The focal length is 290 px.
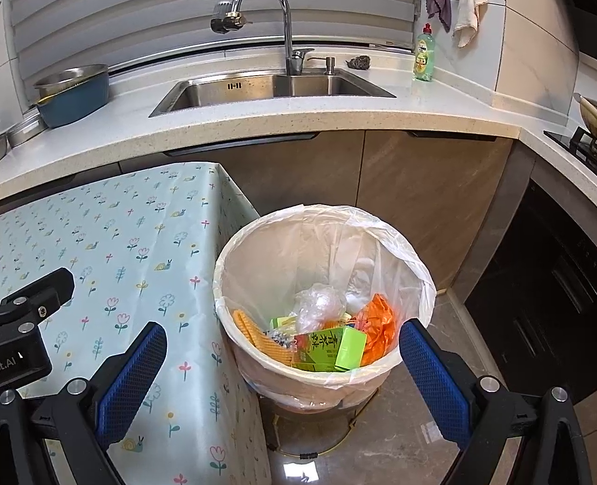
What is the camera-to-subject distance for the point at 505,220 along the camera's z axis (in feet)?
2.475

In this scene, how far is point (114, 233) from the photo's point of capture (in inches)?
13.68

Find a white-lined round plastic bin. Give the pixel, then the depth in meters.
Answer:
[416,272], 0.328 meters

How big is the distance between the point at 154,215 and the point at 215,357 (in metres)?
0.236

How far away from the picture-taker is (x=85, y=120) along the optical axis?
61.9cm

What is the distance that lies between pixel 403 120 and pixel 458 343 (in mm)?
877

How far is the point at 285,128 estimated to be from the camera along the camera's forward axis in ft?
1.668

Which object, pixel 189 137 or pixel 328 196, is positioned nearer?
pixel 189 137

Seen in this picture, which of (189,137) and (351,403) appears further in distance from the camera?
(189,137)

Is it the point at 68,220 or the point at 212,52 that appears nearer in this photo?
the point at 68,220

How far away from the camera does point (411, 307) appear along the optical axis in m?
0.326

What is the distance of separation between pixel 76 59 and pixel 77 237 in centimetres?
93.6

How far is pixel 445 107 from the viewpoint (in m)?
0.593

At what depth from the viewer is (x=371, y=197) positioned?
0.687m

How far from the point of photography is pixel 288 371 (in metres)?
0.234

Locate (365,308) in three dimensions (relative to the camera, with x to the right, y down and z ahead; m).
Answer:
(0.100, 0.097, 0.418)

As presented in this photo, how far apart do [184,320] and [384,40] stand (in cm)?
122.8

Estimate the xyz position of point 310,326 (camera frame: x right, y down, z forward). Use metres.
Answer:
(0.018, 0.118, 0.397)
